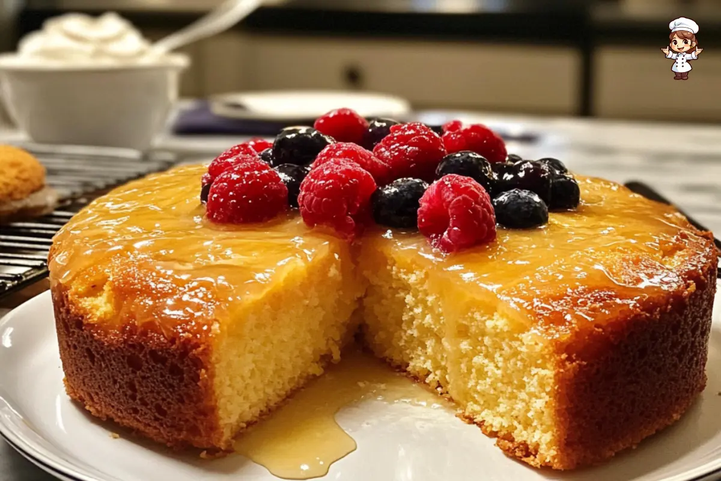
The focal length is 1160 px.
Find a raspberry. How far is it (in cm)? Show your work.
Location: (336, 197)
Edge pixels: (302, 183), (369, 210)
Size in pixels = √((369 − 302)² + (210 − 183)²) = 72 px
True size ≈ 2.3 cm
Distance = focal length × true size ÷ size in pixels = 1160 × 2.3 ÷ 72 = 37.1 cm
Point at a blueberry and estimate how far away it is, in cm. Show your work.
Location: (467, 167)
Edge pixels: (440, 161), (492, 174)
Size in pixels = √((492 − 440)² + (174 − 161)²) = 54 px
True size ≈ 1.8 cm
Distance = focal length × true size ÷ size in pixels = 1160 × 1.8 ÷ 54 = 38.7 cm
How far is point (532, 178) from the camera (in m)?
0.389
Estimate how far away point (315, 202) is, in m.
0.373
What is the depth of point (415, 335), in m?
0.384
